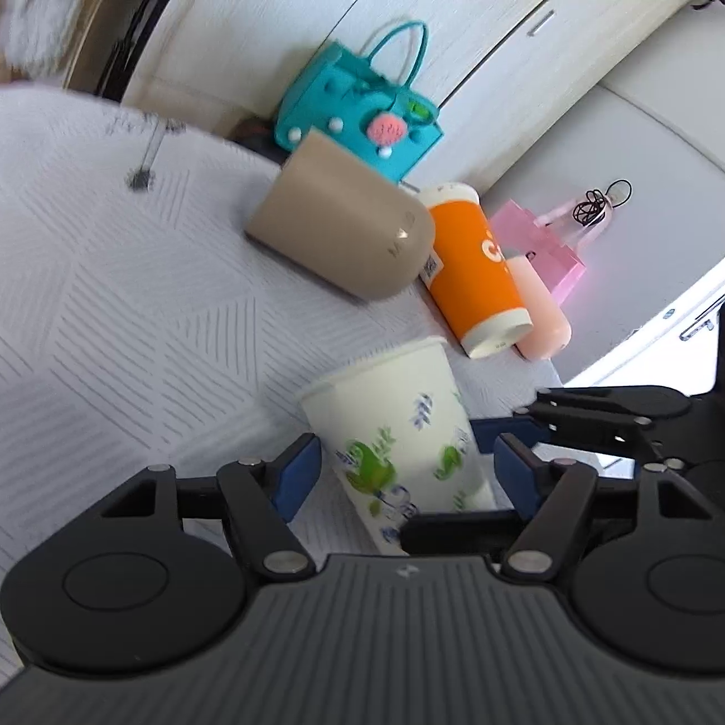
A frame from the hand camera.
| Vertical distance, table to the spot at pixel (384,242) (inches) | 2.0 |
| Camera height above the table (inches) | 5.8 |
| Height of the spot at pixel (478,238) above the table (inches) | 2.4 |
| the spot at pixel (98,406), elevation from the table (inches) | 0.0 |
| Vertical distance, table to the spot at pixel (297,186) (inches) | 2.0 |
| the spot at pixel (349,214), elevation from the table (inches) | 2.1 |
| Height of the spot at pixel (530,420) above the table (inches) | 2.5 |
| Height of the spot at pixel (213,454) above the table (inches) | 0.0 |
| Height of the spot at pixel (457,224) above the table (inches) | 2.3 |
